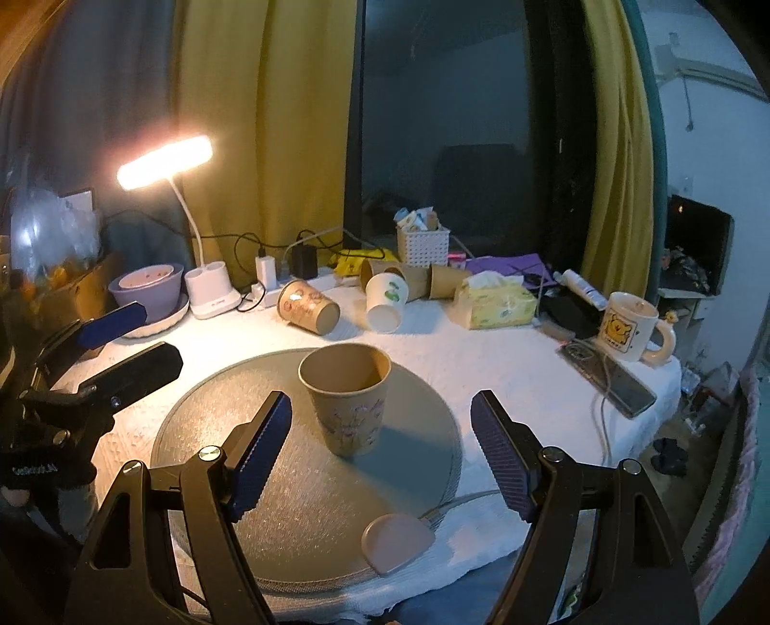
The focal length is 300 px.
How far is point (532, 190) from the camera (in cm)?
101.1
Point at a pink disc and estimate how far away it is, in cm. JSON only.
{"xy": [395, 541], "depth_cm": 16.4}
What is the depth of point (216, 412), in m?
0.28
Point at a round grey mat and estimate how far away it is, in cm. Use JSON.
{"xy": [289, 495], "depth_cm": 20.1}
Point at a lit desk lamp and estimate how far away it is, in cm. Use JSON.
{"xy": [166, 161], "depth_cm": 30.2}
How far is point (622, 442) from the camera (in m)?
0.22
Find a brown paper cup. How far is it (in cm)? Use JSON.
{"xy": [348, 398], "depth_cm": 20.2}
